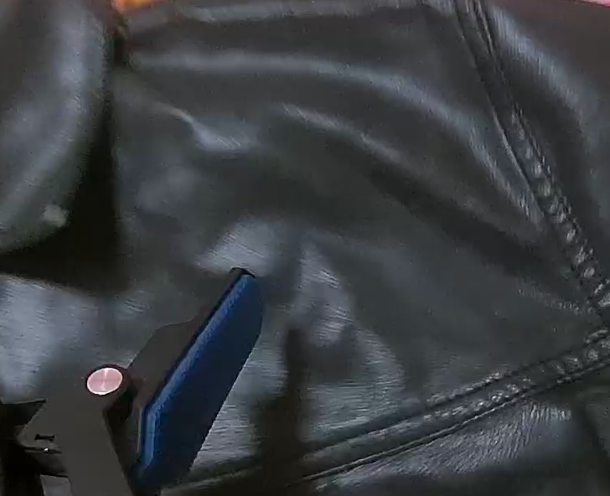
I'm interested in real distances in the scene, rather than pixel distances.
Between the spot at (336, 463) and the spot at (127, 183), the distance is 0.10 meters.
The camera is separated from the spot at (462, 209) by 0.14 meters.
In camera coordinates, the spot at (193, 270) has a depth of 0.15 meters.
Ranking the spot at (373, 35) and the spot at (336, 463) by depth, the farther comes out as the spot at (373, 35).
